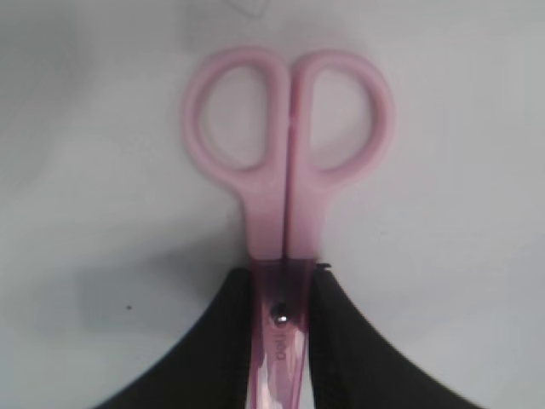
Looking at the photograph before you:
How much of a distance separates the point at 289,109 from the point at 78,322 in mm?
83

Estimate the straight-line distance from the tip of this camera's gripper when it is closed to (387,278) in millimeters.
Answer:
32

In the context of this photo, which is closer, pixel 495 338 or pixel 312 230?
pixel 312 230

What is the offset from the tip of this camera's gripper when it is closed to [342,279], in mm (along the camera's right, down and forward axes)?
(18, -6, 1)

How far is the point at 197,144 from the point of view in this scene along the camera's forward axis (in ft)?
0.34

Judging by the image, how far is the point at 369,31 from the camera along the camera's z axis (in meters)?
0.10

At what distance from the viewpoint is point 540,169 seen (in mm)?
115

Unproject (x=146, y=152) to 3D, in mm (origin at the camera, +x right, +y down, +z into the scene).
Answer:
(-32, -10, 105)

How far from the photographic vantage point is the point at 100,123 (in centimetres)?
10.2

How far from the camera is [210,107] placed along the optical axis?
4.04 inches

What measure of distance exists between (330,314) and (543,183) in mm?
73

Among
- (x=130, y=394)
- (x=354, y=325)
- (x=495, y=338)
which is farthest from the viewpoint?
(x=495, y=338)

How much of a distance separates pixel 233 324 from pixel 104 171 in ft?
0.17

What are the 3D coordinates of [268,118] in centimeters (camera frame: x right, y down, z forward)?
(-0.1, -1.8, 10.4)

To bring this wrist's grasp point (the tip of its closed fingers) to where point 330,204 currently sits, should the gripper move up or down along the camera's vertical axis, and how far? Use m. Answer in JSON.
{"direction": "up", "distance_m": 0.028}

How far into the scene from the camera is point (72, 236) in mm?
111

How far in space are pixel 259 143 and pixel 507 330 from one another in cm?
9.8

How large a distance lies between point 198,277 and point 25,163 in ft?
0.17

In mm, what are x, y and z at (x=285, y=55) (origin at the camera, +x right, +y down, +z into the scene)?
(3, -32, 99)

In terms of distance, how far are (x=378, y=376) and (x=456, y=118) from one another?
0.07m

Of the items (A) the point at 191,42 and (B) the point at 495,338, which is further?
(B) the point at 495,338

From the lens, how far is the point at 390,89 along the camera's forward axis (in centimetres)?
10.4

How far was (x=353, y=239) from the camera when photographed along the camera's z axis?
0.12 m

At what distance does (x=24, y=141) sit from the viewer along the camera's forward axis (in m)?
0.10

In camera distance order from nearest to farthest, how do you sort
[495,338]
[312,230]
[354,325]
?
1. [354,325]
2. [312,230]
3. [495,338]

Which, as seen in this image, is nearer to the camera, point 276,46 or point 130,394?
point 130,394

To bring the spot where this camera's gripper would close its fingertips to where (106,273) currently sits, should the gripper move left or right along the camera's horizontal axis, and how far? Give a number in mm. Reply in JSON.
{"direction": "left", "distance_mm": 48}
